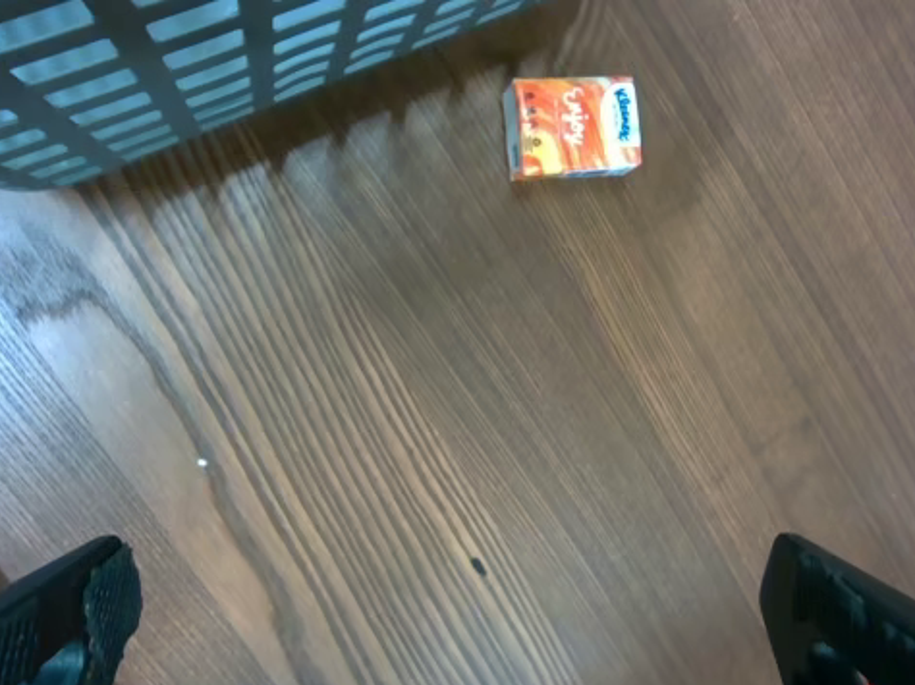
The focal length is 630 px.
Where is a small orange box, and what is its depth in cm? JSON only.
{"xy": [572, 116], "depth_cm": 34.5}
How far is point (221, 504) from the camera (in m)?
0.335
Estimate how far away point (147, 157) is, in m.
0.323
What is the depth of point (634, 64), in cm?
38.4
